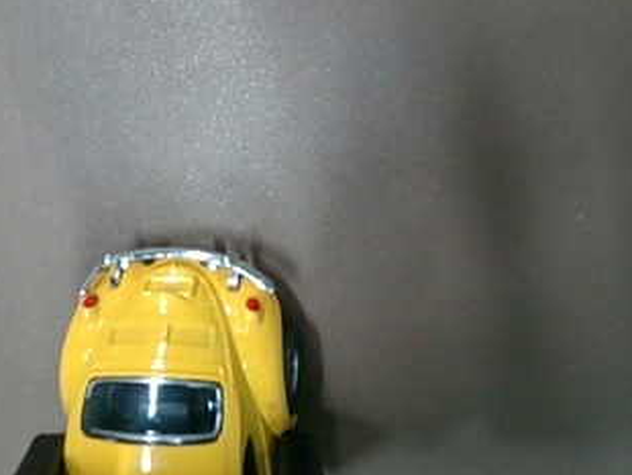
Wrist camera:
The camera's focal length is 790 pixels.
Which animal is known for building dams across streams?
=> The beaver is known for building dams across streams.
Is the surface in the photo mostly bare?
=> Yes, most of the surface is empty.
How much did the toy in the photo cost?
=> Can't tell from the photo.
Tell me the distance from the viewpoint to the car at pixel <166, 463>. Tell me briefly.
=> About 13.7 cm from the camera.
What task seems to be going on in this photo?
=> Possibly picking up a toy car.
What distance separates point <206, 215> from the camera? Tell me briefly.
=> Around 15.1 cm.
